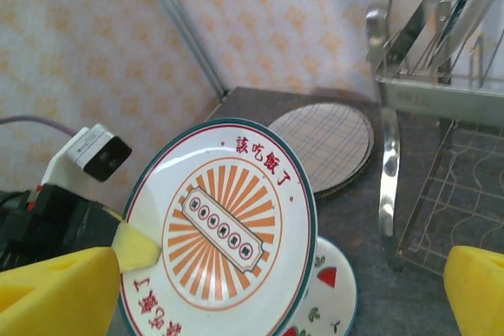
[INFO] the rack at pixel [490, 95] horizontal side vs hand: Right
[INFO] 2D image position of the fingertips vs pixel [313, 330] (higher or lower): Higher
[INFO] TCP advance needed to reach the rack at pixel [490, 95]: 154 millimetres
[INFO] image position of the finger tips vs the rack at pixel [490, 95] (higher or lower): Lower
